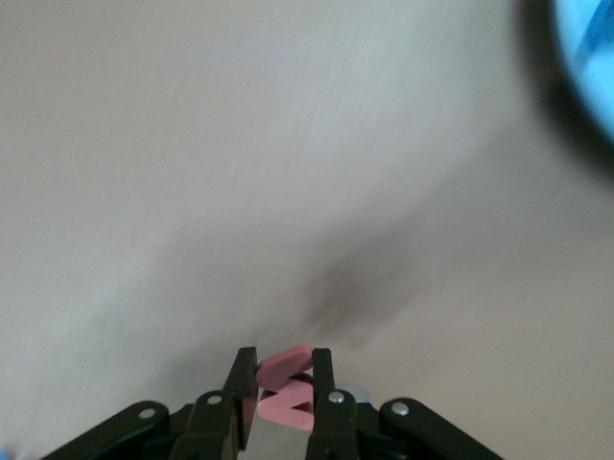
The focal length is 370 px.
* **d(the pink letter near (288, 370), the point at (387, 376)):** 3.3 inches
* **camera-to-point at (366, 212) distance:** 7.6 inches
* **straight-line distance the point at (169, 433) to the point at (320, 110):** 6.0 inches
